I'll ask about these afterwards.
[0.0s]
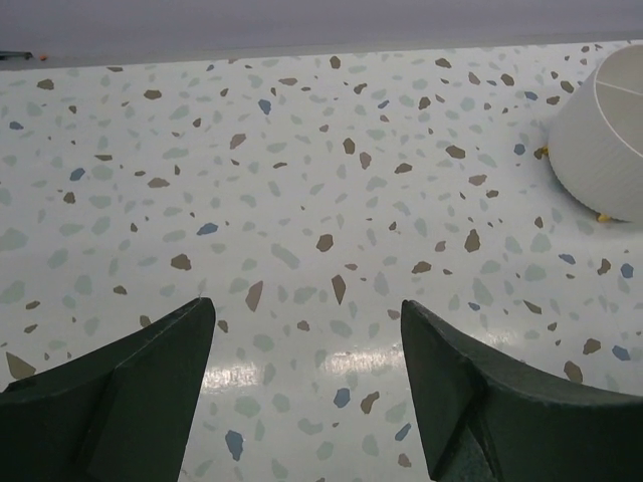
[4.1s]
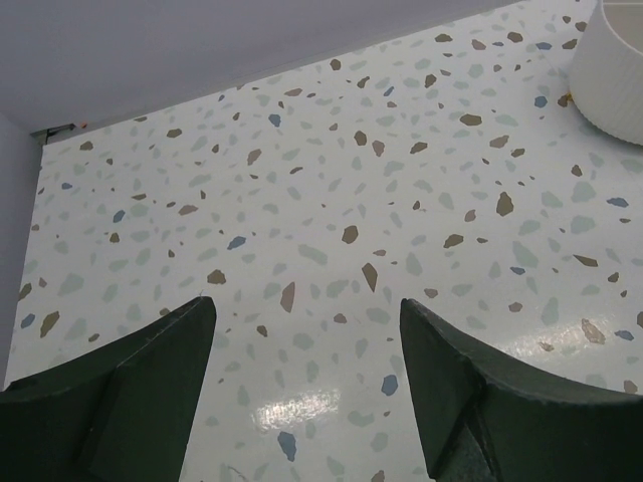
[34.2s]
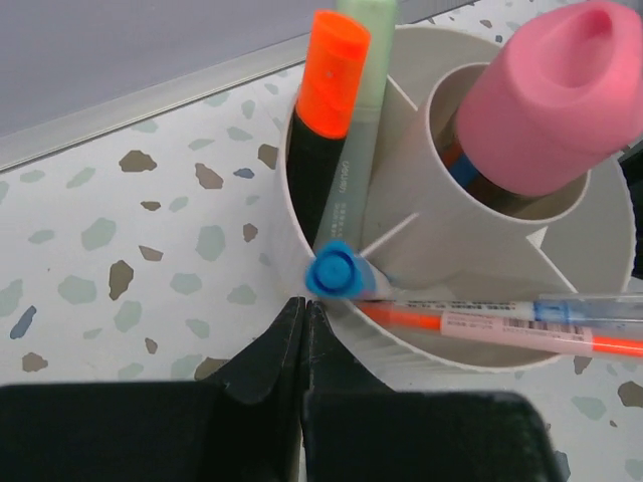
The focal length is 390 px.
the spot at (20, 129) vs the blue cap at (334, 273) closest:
blue cap at (334, 273)
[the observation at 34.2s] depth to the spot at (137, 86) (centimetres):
24.4
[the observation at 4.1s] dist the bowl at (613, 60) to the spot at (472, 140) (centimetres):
12.2
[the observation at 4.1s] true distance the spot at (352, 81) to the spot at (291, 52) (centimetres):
10.5
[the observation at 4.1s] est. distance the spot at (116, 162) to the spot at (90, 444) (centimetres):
45.6
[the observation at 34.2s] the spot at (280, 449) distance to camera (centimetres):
6.1
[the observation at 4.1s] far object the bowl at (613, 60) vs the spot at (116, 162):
spot at (116, 162)
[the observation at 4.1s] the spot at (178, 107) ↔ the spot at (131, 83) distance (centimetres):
7.7
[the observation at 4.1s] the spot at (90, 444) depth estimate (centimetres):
7.1
